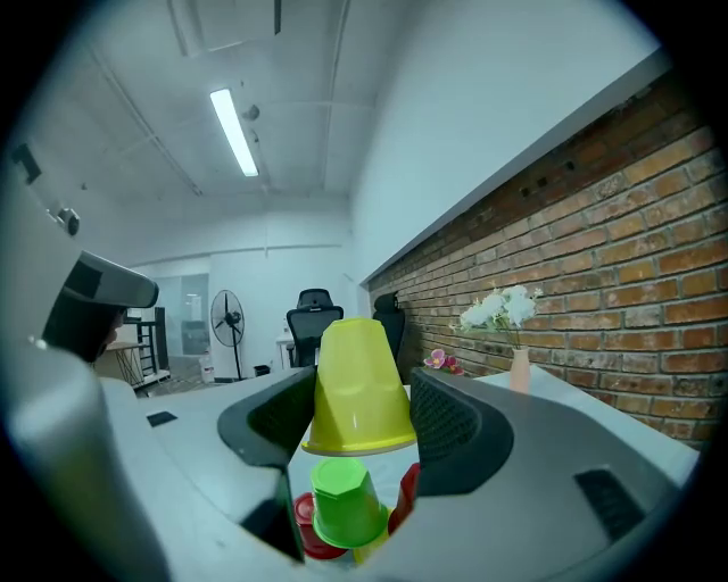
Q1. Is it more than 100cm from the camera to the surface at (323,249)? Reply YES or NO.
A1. YES

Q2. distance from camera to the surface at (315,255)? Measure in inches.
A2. Looks like 107.0in.

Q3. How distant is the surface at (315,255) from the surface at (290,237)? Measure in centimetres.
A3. 53.1cm

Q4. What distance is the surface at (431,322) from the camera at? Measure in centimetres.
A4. Maybe 111.3cm.

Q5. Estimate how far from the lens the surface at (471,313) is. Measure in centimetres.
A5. Roughly 38.2cm from the viewpoint.

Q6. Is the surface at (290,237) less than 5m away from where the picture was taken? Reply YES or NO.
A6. YES

